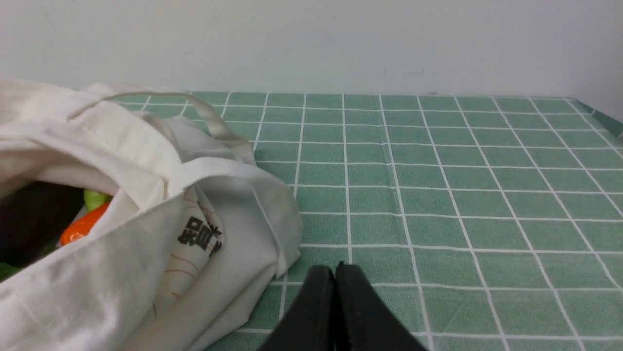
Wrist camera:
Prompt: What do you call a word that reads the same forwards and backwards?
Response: A palindrome

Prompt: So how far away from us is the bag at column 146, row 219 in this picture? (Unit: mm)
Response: 220

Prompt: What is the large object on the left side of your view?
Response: It is an off-white cloth bag lying open with some things inside.

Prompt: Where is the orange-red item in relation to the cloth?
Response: Inside the cloth bag

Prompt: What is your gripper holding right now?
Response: Nothing

